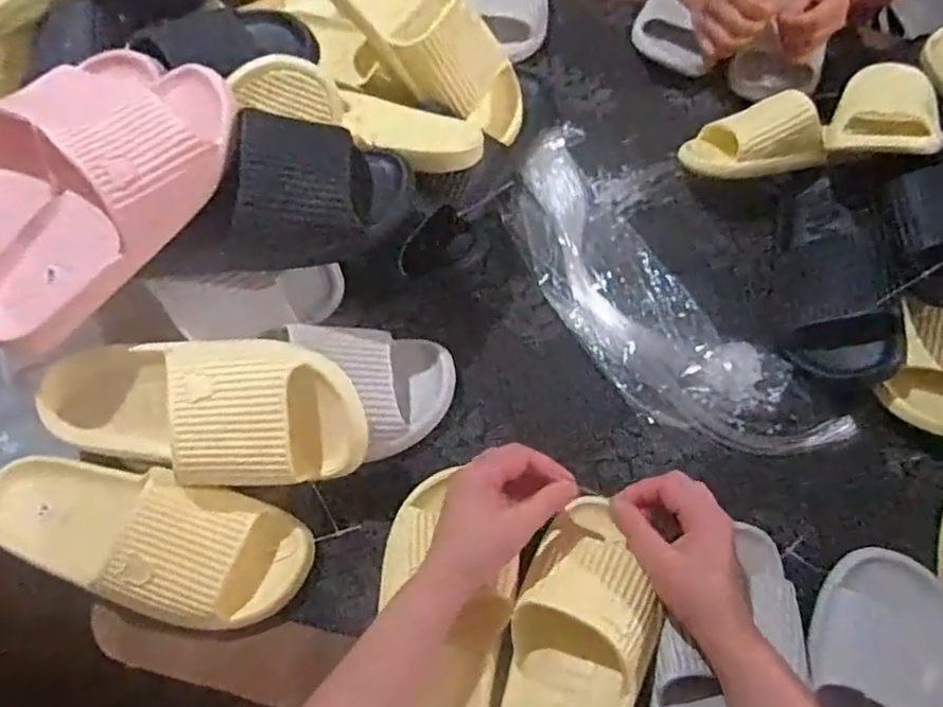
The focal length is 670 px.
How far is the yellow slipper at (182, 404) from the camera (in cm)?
51.3
